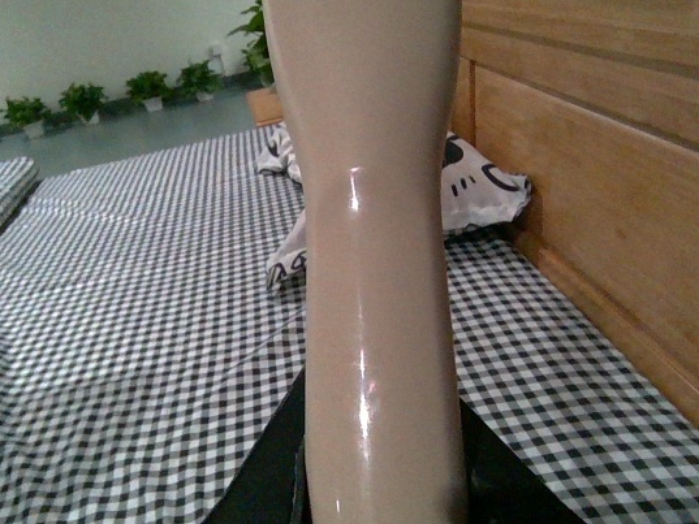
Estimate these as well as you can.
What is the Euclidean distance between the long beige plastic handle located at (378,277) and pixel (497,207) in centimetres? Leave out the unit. 68.6
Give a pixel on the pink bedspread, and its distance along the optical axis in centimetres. Not found.
